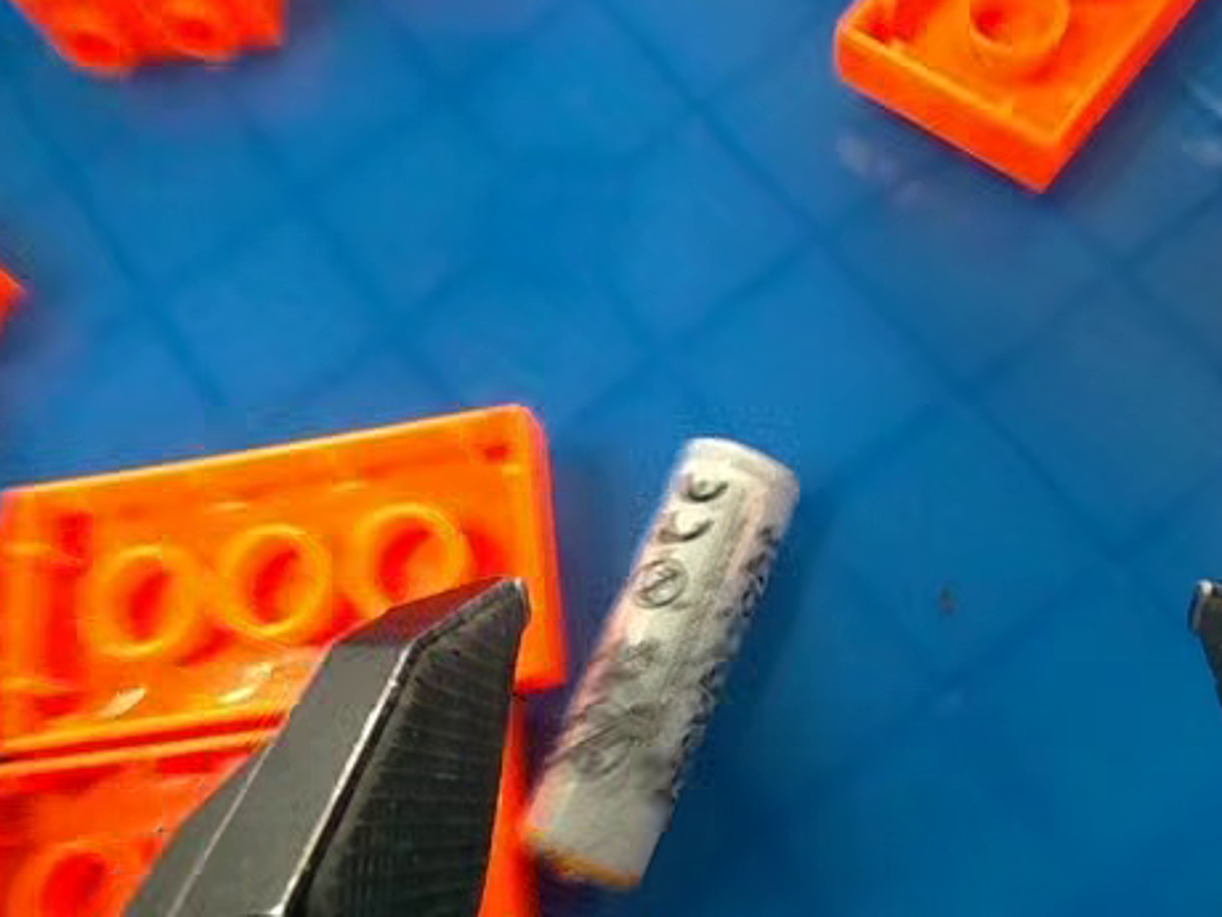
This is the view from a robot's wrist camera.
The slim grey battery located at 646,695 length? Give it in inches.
It comes to about 1.8 inches.
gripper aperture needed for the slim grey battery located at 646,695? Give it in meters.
About 0.014 meters, judging by the image.
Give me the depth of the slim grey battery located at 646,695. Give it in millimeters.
Maybe 106 millimeters.
